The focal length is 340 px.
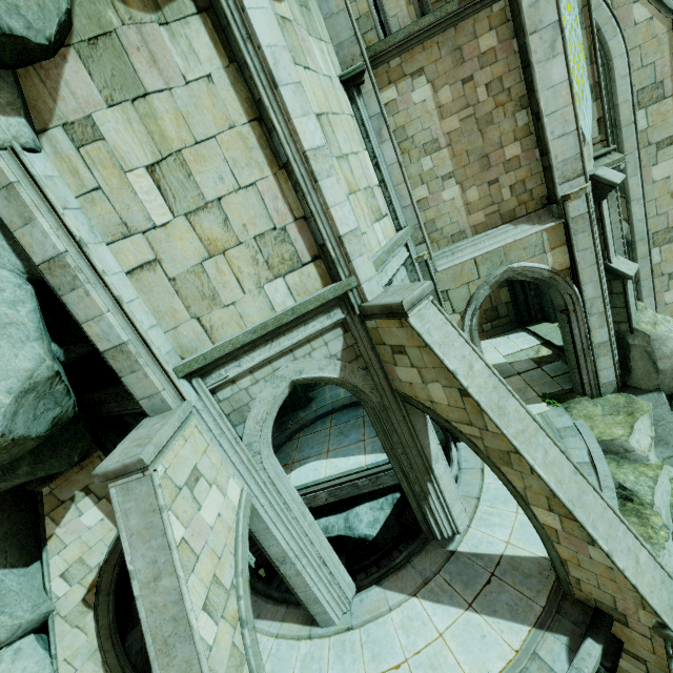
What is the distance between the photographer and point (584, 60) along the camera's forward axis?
27.7ft

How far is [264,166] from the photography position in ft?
18.4

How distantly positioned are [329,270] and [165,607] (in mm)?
5566

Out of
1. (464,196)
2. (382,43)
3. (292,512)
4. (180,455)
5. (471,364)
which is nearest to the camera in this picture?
(180,455)

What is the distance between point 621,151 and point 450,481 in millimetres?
14026

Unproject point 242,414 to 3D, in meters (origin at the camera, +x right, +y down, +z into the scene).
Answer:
(-1.79, 1.49, 6.38)

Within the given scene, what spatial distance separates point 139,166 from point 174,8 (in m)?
2.25

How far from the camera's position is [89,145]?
16.0ft

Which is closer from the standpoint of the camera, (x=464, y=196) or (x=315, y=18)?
(x=315, y=18)

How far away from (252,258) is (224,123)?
6.88ft

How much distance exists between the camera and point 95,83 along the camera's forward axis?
4.75 meters

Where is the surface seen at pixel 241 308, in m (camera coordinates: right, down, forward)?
(-1.69, -0.50, 5.98)

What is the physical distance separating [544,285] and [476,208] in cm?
299

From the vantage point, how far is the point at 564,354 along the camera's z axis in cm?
1302

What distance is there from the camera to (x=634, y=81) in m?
12.0

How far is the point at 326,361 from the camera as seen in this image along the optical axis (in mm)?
6637

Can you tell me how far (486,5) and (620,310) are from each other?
28.7 feet

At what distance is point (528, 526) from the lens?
802 centimetres

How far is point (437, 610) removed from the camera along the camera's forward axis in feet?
23.9

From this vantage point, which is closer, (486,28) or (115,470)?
(115,470)

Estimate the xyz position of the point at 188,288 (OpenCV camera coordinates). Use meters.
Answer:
(-2.49, -0.80, 5.66)

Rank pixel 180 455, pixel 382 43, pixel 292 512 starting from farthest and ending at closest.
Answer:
pixel 382 43
pixel 292 512
pixel 180 455

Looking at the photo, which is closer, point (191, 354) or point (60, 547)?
point (191, 354)
